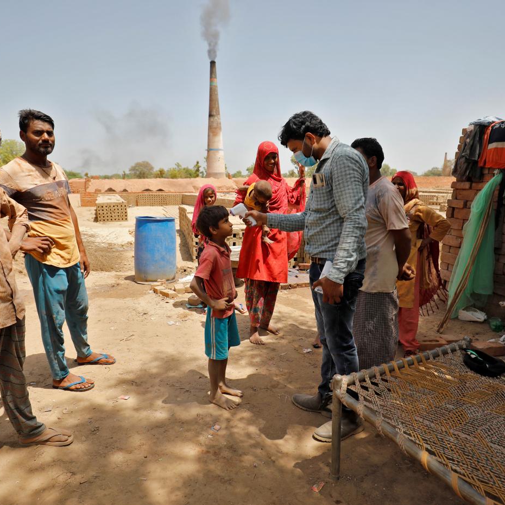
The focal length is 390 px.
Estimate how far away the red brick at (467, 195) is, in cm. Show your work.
Opposite edges: (452, 193), (476, 194)
Physical size ≈ 30.6 cm
Size in the image = √((476 - 452)² + (194 - 193)²) = 24 px
Distance from the camera = focal length × physical size / size in the image = 390 × 30.6 / 24 = 497.2 cm
